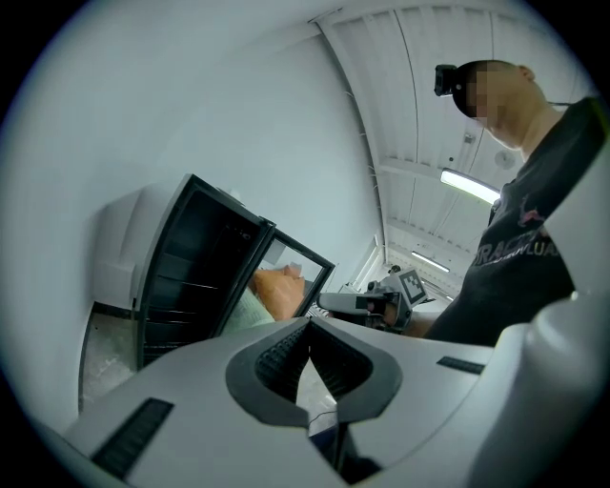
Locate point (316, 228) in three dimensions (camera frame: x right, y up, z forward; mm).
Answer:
(132, 222, 1765)

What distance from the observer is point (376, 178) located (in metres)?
2.377

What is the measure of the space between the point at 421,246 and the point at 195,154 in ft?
17.498

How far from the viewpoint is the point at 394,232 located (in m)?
4.135

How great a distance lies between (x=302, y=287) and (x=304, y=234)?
3.119 feet

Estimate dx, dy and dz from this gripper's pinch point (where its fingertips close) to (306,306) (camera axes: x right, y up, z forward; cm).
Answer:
(-0.7, -26.2, 61.0)

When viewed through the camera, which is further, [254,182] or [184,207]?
[254,182]

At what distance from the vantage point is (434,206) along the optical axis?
2.303 m

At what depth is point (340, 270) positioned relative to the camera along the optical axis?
111.35 inches

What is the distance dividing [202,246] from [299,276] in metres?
0.560

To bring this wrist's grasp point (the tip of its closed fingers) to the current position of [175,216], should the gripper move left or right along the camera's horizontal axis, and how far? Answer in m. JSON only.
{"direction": "left", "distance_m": 0.425}

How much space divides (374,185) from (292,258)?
262.5 cm

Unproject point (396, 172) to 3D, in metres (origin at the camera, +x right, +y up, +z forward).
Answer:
(1.457, 1.178, 1.944)

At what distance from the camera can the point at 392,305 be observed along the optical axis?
210 millimetres

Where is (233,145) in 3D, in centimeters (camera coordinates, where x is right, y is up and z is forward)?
(-48.0, 67.2, 78.3)

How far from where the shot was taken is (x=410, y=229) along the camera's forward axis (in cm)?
344.9

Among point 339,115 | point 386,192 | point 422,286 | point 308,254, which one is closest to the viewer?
point 422,286

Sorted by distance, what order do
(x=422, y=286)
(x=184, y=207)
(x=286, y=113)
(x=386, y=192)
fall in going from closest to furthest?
(x=422, y=286) < (x=184, y=207) < (x=286, y=113) < (x=386, y=192)

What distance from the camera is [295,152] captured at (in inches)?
45.13

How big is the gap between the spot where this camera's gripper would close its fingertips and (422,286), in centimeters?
23.5

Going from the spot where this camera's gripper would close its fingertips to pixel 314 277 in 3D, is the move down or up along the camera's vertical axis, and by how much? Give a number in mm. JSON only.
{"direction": "down", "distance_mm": 118}

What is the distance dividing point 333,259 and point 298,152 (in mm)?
1710

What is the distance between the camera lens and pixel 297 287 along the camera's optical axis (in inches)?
30.26

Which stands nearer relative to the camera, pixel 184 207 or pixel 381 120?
pixel 184 207

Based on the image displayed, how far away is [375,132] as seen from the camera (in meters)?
1.695

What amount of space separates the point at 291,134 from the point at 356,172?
130.3 cm

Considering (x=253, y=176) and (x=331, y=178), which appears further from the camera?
(x=331, y=178)
